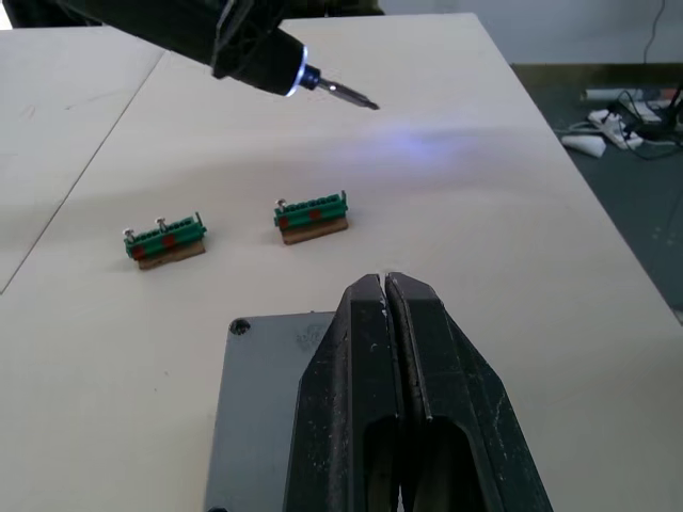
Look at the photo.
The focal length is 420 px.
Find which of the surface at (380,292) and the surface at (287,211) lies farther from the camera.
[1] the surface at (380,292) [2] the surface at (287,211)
[2] the surface at (287,211)
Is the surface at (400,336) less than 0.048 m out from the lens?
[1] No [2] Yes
[1] No
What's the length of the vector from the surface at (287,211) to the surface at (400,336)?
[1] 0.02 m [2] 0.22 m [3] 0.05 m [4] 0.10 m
[2] 0.22 m
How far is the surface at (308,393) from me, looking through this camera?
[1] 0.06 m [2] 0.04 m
[1] 0.06 m
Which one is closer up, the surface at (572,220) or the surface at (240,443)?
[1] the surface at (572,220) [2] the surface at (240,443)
[2] the surface at (240,443)
